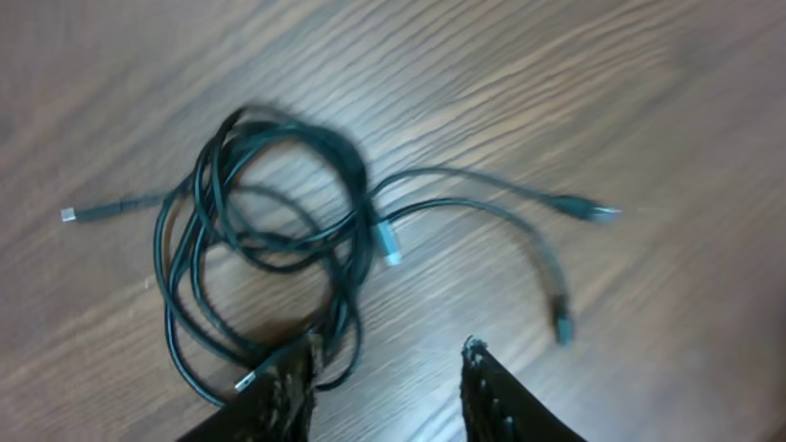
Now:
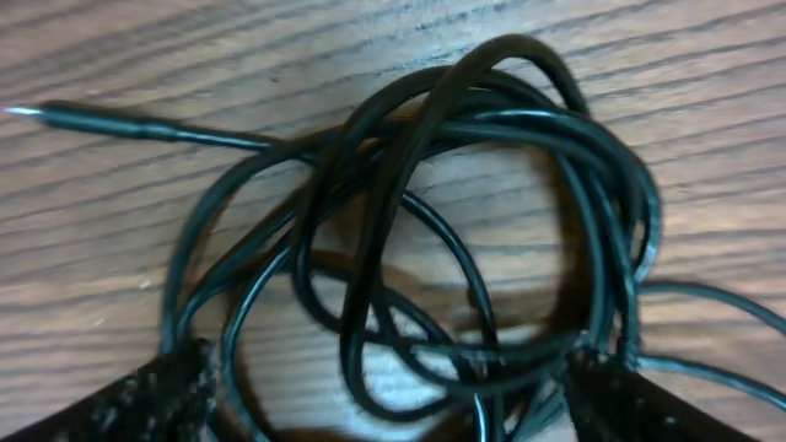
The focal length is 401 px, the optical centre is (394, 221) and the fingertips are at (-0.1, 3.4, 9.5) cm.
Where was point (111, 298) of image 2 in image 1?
[132, 301]
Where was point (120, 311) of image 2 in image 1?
[140, 306]
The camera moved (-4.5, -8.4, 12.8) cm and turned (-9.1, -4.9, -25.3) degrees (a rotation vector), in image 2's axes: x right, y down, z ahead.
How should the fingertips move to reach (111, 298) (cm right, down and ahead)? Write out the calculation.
Same point in image 1: (132, 301)
Lens distortion: small
With the camera's turn undone = (132, 301) rotated by (9.1, 4.9, 25.3) degrees = (182, 130)
Shift in y = 130 − 298 = -168 px
Pixels from centre = 130 − 221 = -91 px
Depth = (focal length × move down − pixels from centre × move ahead) / shift = (401 × (-8.4) − (-91) × 12.8) / (-168) = (-3368.4 − (-1164.8)) / (-168) = -2203.6 / (-168) = 13.1 cm
Right of the camera ≈ -9.4 cm
Down from the camera ≈ 2.6 cm
Offset = (right, down, depth) − fingertips = (-9.4, 2.6, 13.1) − (-0.1, 3.4, 9.5) = (-9.3, -0.8, 3.6) cm
Would the fingertips close on that exact spot? no
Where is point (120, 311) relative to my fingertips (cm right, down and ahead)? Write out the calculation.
Same point in image 1: (140, 306)
Lens distortion: small
With the camera's turn undone = (140, 306) rotated by (9.1, 4.9, 25.3) degrees = (187, 138)
Shift in y = 138 − 311 = -173 px
Pixels from centre = 138 − 221 = -83 px
Depth = (focal length × move down − pixels from centre × move ahead) / shift = (401 × (-8.4) − (-83) × 12.8) / (-173) = (-3368.4 − (-1062.4)) / (-173) = -2306 / (-173) = 13.3 cm
Right of the camera = (x − centre x) × depth / focal length = (120 − 394) × 13.3 / 401 = -9.1 cm
Down from the camera = (y − centre y) × depth / focal length = (311 − 221) × 13.3 / 401 = 3.0 cm
Offset = (right, down, depth) − fingertips = (-9.1, 3.0, 13.3) − (-0.1, 3.4, 9.5) = (-9.0, -0.4, 3.8) cm
Would the fingertips close on that exact spot? no
